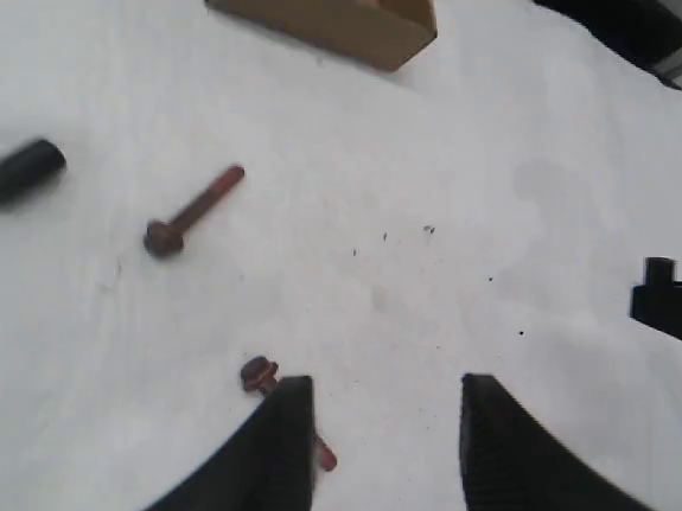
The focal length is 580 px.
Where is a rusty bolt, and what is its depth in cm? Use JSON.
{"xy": [257, 375], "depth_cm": 29.3}
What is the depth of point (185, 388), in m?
0.275
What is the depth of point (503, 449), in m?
0.087
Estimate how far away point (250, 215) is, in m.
0.324
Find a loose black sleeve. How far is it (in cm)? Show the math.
Pixel: (26, 170)
Edges: (14, 151), (36, 189)
Apparent span = sqrt((36 - 14)**2 + (189 - 151)**2) = 44 px
Physical span ~ 1.9 cm
Distance from the camera = focal length * physical span / apparent span = 580 * 1.9 / 44 = 25.0 cm
